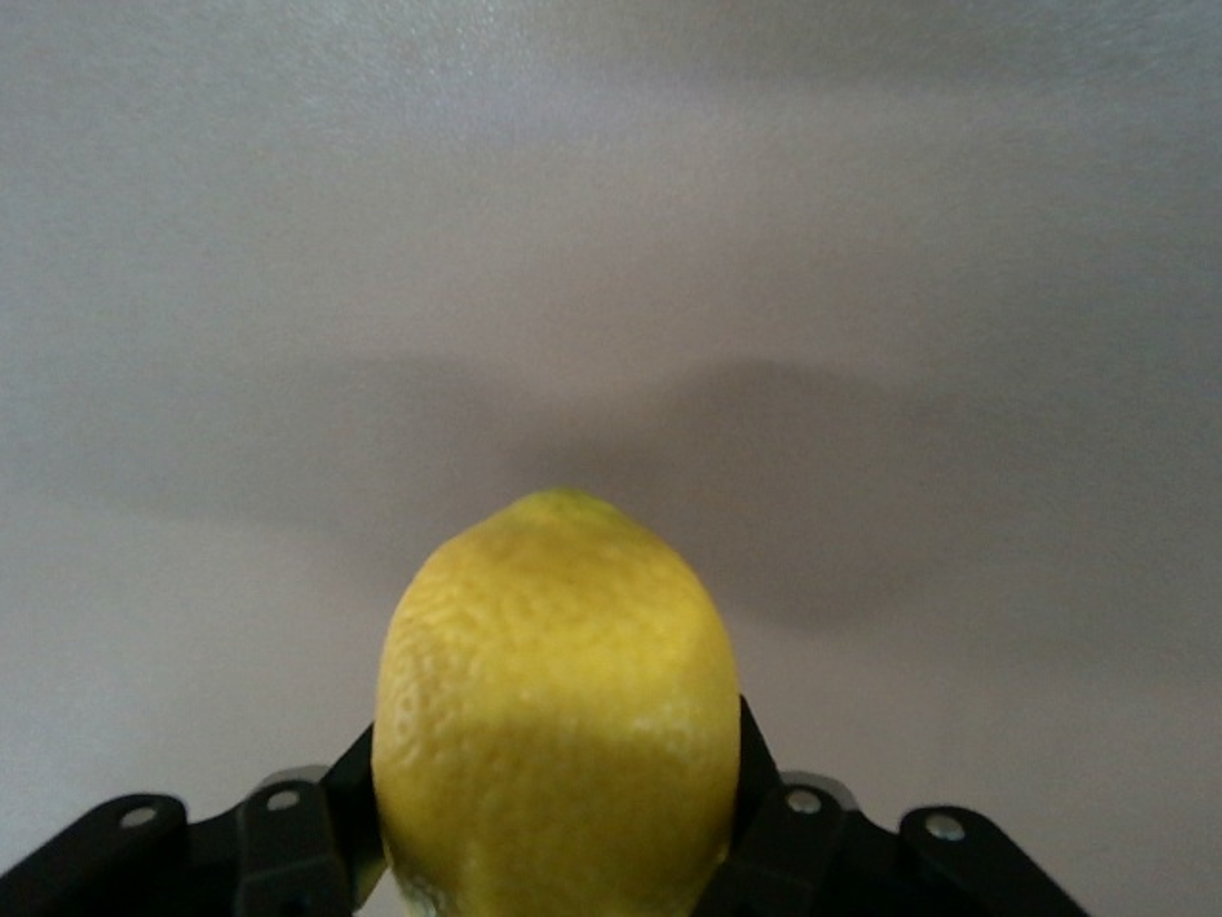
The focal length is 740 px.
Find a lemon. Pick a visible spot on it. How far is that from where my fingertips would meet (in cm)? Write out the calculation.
Where the fingertips would meet: pixel (570, 746), depth: about 16.4 cm
Lemon: pixel (558, 721), depth: about 10.4 cm
Ahead = object depth - fingertip depth = 10.4 - 16.4 = -6.0 cm
Right of the fingertips: about 0.2 cm
Down from the fingertips: about -2.7 cm
Distance = sqrt(ahead^2 + right^2 + down^2) = sqrt((-6.0)^2 + 0.2^2 + (-2.7)^2) = 6.6 cm
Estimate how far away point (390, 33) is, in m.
0.147
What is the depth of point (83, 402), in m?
0.204
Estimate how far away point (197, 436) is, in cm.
20.6
